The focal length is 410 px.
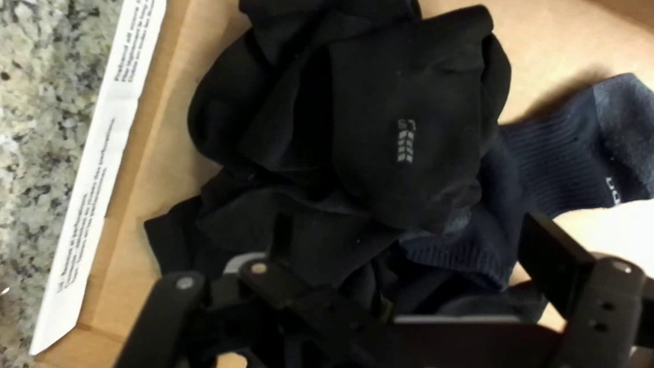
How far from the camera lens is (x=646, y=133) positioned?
236mm

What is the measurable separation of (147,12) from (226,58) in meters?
0.05

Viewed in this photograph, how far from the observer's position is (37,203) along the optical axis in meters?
0.27

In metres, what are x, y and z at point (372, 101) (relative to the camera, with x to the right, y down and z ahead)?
(0.024, -0.042, 0.213)

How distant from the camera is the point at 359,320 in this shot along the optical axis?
0.286ft

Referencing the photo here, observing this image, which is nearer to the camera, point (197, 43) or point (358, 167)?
point (358, 167)

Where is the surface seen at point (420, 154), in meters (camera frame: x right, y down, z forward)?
(0.049, -0.016, 0.219)

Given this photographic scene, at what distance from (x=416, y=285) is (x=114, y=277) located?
0.666 feet

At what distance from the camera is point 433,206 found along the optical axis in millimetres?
231

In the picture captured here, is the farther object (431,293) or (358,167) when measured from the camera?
(431,293)

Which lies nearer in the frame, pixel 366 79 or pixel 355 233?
pixel 366 79

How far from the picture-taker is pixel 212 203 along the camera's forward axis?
0.25 meters

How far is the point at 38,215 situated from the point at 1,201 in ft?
0.08

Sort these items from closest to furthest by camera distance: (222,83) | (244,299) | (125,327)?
1. (244,299)
2. (222,83)
3. (125,327)

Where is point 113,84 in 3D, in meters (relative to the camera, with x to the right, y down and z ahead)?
(-0.113, -0.052, 0.221)

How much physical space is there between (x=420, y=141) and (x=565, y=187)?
0.11 m

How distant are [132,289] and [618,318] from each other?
0.924 ft

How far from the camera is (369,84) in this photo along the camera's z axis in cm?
21.3

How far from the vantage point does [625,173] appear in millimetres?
246

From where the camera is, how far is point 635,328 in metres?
0.09

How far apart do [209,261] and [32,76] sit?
0.509ft

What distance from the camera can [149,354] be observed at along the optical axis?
0.08m

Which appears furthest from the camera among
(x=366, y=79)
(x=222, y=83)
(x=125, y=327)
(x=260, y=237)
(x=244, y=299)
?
(x=125, y=327)
